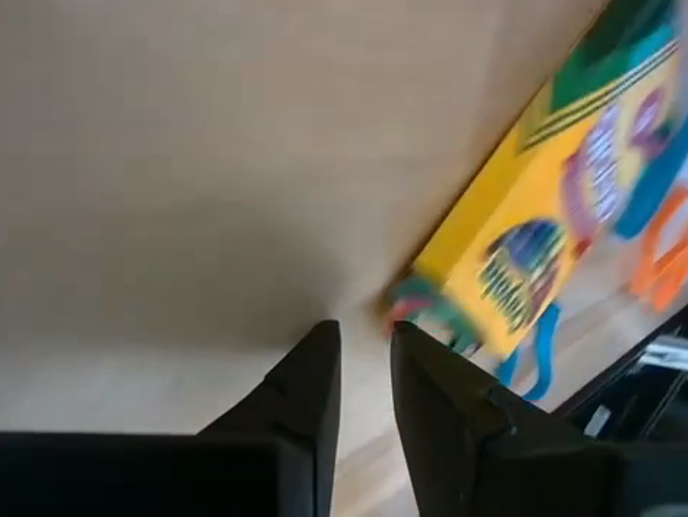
The sideways and vertical offset from the gripper's axis to the yellow-green crayon box at (x=548, y=192) is 5.0cm to the right and 2.9cm up.
The depth at the yellow-green crayon box at (x=548, y=192) is 12.3cm.
